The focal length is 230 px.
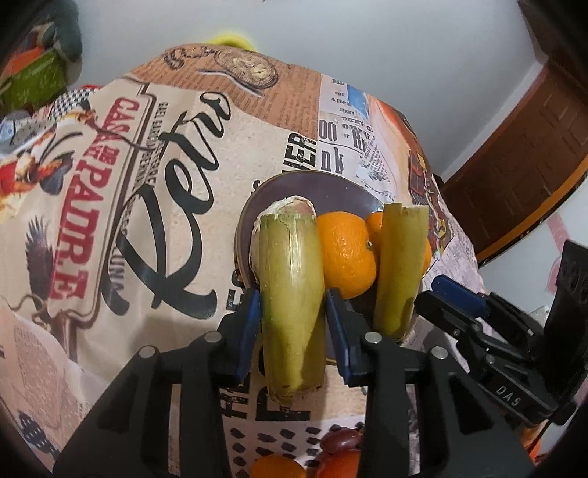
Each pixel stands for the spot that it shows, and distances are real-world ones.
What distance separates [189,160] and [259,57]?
0.336m

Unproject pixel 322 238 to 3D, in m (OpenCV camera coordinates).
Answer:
(0.018, 0.001, 0.148)

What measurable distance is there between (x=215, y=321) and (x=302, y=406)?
8.7 centimetres

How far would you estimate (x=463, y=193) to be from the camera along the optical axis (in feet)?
5.347

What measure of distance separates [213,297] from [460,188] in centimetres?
225.2

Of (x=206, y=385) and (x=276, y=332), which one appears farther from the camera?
(x=276, y=332)

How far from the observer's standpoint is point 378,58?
904mm

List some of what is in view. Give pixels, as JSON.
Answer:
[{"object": "wooden door", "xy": [532, 154]}]

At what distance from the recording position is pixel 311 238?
12.3cm

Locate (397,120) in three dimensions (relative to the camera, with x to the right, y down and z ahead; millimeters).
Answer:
(239, -273, 440)

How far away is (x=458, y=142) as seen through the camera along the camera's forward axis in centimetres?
148.6

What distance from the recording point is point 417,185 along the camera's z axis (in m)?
0.361

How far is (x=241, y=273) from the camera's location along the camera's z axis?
0.493ft

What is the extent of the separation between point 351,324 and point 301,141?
26.8 cm

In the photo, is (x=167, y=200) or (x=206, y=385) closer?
(x=206, y=385)

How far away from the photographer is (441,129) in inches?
54.13

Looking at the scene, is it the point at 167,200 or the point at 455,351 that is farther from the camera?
the point at 455,351

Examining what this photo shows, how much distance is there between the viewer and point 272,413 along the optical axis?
4.61 inches
